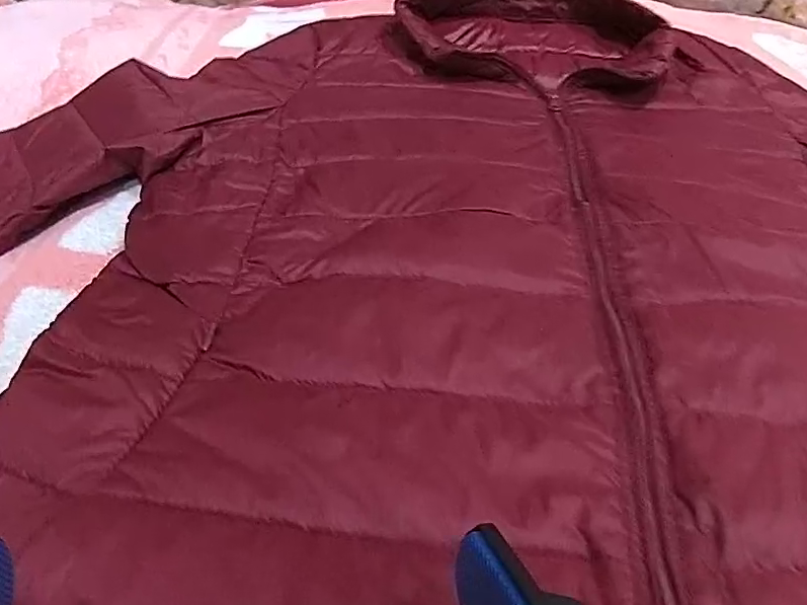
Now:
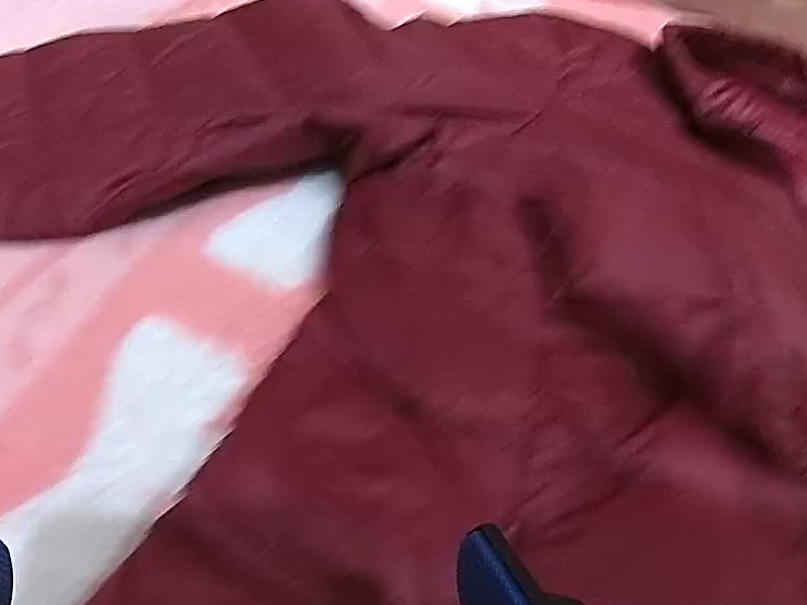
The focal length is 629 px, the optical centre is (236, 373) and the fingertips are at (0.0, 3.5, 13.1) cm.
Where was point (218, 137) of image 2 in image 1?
[59, 179]
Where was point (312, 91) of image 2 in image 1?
[120, 136]
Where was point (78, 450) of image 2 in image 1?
out of view
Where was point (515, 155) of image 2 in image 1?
[261, 133]
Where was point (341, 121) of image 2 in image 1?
[126, 146]
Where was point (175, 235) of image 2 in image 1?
[43, 241]
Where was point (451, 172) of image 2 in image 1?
[209, 156]
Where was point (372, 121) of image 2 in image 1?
[152, 141]
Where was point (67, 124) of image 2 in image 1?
out of view
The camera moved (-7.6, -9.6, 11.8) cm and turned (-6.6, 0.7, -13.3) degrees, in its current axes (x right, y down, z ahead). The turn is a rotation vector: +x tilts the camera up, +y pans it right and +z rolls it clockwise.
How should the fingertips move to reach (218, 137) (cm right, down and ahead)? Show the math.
Match in image 1: (59, 179)
Lens distortion: too large to triangulate
Depth by eye ≈ 25.3 cm
Right of the camera ≈ -0.8 cm
Down from the camera ≈ -10.0 cm
From the fingertips = (right, down, depth) - fingertips = (-0.8, -10.0, 25.3) - (0.0, 3.5, 13.1) = (-0.8, -13.5, 12.2) cm
Between the fingers? no
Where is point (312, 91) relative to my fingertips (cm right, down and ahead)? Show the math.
Match in image 1: (120, 136)
Lens distortion: too large to triangulate
Depth by eye ≈ 27.5 cm
Right of the camera ≈ 3.6 cm
Down from the camera ≈ -13.3 cm
From the fingertips = (right, down, depth) - fingertips = (3.6, -13.3, 27.5) - (0.0, 3.5, 13.1) = (3.6, -16.8, 14.4) cm
Between the fingers? no
